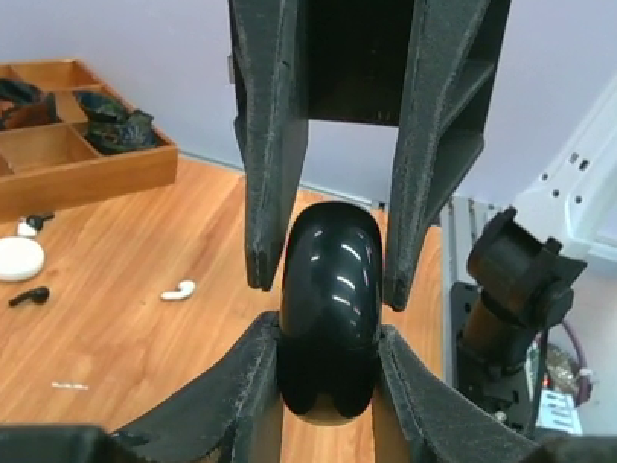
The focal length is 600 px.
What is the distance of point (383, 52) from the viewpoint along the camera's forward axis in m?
0.17

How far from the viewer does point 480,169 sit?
81.1 cm

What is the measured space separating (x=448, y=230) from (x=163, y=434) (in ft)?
2.33

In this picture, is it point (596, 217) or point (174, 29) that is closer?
point (596, 217)

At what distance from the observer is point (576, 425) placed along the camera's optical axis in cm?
51.5

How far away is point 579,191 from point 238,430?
434 mm

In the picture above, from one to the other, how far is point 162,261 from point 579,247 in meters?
0.38

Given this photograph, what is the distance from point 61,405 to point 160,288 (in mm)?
151

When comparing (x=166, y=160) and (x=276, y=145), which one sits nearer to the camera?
(x=276, y=145)

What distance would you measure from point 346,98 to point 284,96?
57 mm

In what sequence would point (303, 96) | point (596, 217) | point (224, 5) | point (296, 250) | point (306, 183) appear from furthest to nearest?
point (306, 183), point (224, 5), point (596, 217), point (303, 96), point (296, 250)

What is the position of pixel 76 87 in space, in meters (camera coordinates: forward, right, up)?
(0.822, -0.312, 0.194)

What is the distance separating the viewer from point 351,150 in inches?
32.40

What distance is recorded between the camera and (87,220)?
62.2 centimetres

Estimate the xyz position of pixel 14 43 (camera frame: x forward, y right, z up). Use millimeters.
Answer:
(829, -399, 255)

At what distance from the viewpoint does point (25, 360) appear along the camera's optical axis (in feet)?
1.51

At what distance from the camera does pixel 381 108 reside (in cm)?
18.4

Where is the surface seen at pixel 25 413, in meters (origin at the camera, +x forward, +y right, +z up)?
(0.426, -0.203, -0.130)

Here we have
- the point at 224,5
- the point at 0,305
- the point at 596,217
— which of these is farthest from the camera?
the point at 224,5

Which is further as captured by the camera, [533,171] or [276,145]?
[533,171]

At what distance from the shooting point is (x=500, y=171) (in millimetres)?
806

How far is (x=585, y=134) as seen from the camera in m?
0.45

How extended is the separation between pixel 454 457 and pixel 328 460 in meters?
0.41
